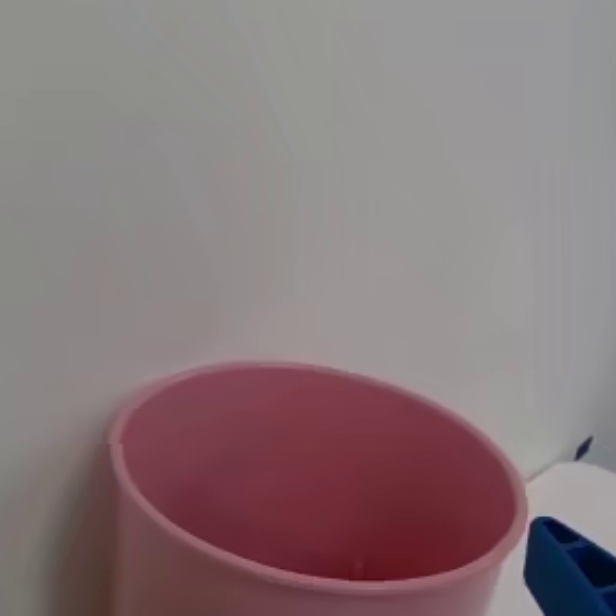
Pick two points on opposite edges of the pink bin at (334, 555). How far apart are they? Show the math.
Actual size ~ 13.7 cm
Opposite edges: (121, 516), (486, 602)
Size in pixels = sqrt((486 - 121)**2 + (602 - 516)**2) = 375 px
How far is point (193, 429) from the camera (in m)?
0.407
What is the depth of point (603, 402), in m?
0.795
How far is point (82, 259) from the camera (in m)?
0.339
